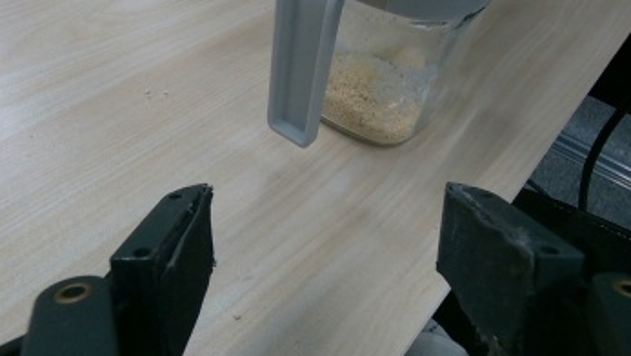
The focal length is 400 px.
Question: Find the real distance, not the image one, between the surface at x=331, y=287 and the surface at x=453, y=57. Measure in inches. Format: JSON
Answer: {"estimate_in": 4.3}

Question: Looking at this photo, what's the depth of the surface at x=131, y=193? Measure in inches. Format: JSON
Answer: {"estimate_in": 6.5}

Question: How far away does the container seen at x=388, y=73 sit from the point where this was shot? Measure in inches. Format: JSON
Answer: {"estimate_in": 6.5}

